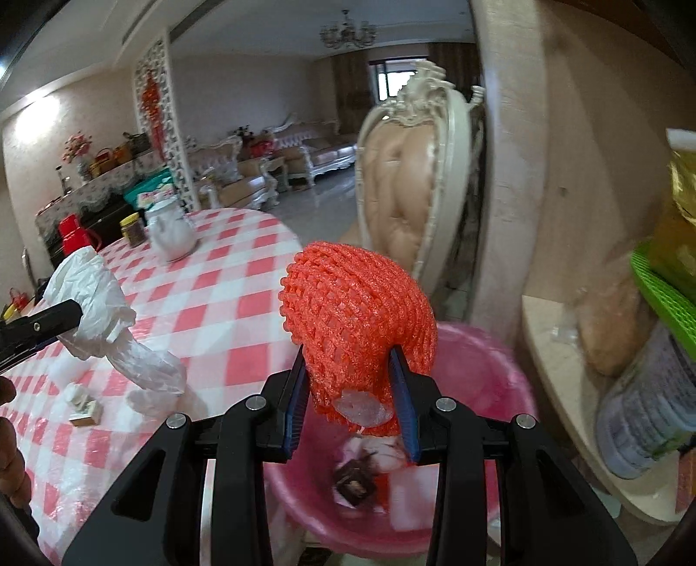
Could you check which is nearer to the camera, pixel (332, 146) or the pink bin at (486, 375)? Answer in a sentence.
Between pixel (332, 146) and the pink bin at (486, 375), the lens is nearest to the pink bin at (486, 375).
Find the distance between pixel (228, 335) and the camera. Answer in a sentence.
The camera sees pixel (228, 335) at a depth of 0.32 m.
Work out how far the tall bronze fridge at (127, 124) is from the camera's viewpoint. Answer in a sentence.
I'd need a view that shows the tall bronze fridge, and this one doesn't.
